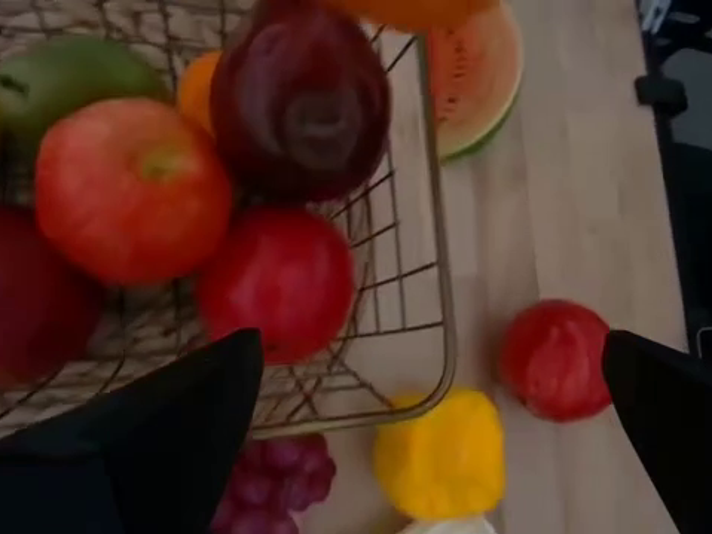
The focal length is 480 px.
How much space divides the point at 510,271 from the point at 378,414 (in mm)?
216

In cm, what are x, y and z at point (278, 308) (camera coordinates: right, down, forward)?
(-3.5, 1.9, 22.6)

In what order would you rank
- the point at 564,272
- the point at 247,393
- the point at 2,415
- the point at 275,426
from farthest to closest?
1. the point at 564,272
2. the point at 2,415
3. the point at 275,426
4. the point at 247,393

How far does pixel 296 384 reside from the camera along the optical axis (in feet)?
0.980

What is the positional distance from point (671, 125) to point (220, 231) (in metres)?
0.451

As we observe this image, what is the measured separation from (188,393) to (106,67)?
0.678 feet

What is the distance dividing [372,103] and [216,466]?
165 mm

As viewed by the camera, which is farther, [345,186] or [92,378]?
[92,378]

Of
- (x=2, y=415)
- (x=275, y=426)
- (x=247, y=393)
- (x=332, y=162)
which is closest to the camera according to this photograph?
(x=247, y=393)

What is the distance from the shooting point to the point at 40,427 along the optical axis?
0.066 meters

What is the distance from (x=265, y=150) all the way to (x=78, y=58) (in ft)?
0.320

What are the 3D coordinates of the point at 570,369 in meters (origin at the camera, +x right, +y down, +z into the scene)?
(0.131, 0.063, 0.283)

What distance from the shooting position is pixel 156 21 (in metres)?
0.318

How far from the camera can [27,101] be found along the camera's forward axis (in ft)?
0.667

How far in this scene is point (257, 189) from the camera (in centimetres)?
22.2

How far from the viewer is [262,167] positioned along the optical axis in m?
0.206

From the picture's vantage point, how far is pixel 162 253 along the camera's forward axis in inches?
7.75

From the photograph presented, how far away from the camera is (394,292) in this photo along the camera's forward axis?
33.3 centimetres

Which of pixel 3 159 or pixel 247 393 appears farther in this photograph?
pixel 3 159

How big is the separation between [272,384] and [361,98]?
176mm

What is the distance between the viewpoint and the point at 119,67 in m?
0.234

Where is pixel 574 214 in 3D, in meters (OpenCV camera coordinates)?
(0.183, -0.044, 0.389)

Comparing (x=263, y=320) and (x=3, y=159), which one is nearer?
(x=263, y=320)
